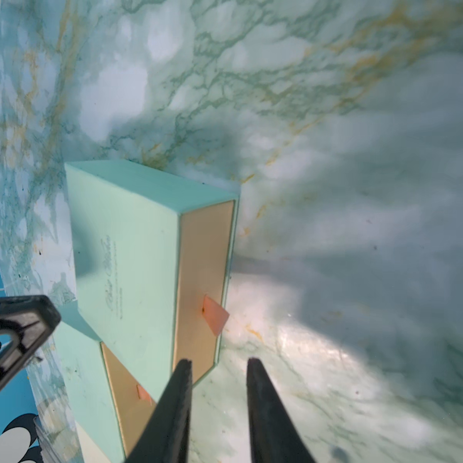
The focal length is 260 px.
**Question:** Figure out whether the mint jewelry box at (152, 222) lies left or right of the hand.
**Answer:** For the mint jewelry box at (152, 222), it's left.

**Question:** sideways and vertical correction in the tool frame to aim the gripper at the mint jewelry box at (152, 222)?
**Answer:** Go 23 millimetres to the left and 46 millimetres up.

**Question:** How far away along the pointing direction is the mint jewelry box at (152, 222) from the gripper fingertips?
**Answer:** 25 millimetres.

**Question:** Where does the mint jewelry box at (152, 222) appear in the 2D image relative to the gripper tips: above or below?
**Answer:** The mint jewelry box at (152, 222) appears above the gripper tips in the 2D image.

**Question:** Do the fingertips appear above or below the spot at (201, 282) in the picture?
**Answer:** In the picture, the fingertips are below the spot at (201, 282).

